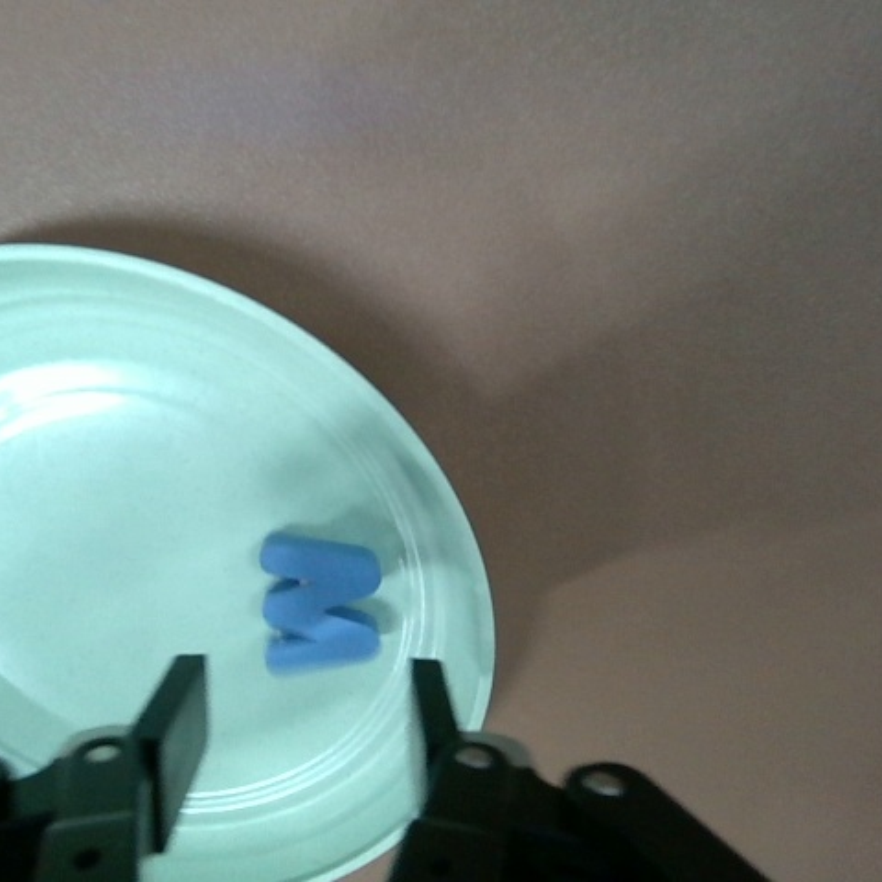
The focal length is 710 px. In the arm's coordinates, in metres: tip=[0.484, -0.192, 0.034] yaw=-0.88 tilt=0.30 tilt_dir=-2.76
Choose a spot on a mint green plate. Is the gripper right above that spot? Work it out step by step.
Mint green plate: pixel (35, 554)
Going straight down, the gripper lands at: (323, 638)
Gap right in the image ~ -0.081 m
Gap up in the image ~ 0.019 m
Image right, in the arm's axes = (cos(yaw), sin(yaw)) = (cos(-0.88), sin(-0.88)) = (0.637, -0.771)
Image up, in the arm's axes = (-sin(yaw), cos(yaw)) = (0.771, 0.637)
Move = gap right * image right + gap up * image up = -0.081 * (0.637, -0.771) + 0.019 * (0.771, 0.637) = (-0.037, 0.075) m
New position = tip + move = (0.484, -0.192) + (-0.037, 0.075) = (0.447, -0.117) m
Length of the move = sqrt((-0.037)**2 + 0.075**2) = 0.084 m
Lined up (within 0.02 m)? 0.084 >= 0.02, so no
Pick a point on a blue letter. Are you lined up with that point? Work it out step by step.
Blue letter: pixel (322, 603)
Going straight down, the gripper lands at: (323, 638)
Gap right in the image ~ 0.000 m
Gap up in the image ~ 0.011 m
Image right, in the arm's axes = (cos(yaw), sin(yaw)) = (cos(-0.88), sin(-0.88)) = (0.637, -0.771)
Image up, in the arm's axes = (-sin(yaw), cos(yaw)) = (0.771, 0.637)
Move = gap right * image right + gap up * image up = 0.000 * (0.637, -0.771) + 0.011 * (0.771, 0.637) = (0.008, 0.007) m
New position = tip + move = (0.484, -0.192) + (0.008, 0.007) = (0.492, -0.185) m
Length of the move = sqrt(0.008**2 + 0.007**2) = 0.011 m
Lined up (within 0.02 m)? 0.011 < 0.02, so yes
